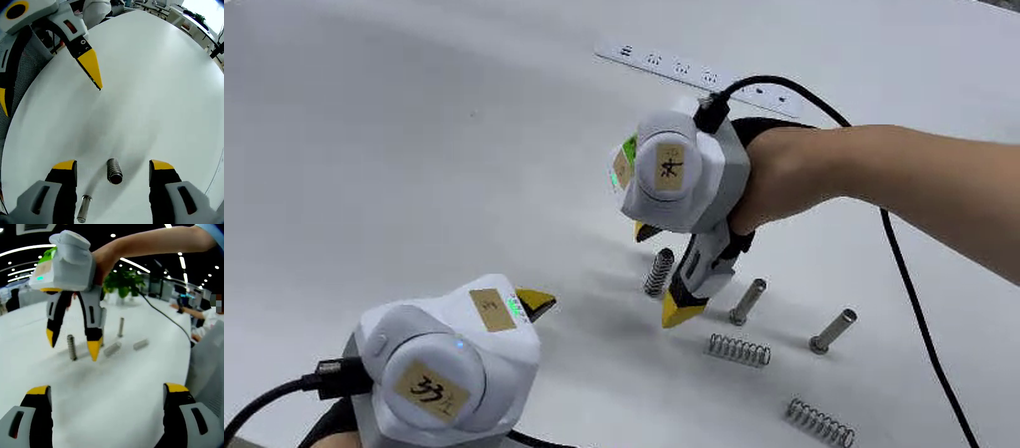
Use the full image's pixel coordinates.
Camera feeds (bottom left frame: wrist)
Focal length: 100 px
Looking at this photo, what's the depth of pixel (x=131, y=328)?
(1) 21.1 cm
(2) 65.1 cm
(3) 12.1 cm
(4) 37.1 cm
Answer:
4
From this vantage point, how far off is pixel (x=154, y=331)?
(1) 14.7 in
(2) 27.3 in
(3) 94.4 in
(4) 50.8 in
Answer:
1
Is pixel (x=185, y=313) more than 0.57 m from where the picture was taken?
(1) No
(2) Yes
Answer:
2
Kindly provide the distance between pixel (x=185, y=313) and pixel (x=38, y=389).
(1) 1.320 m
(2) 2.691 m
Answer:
1
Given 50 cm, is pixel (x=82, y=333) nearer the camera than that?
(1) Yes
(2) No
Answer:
1
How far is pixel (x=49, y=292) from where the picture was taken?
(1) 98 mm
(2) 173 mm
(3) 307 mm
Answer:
1
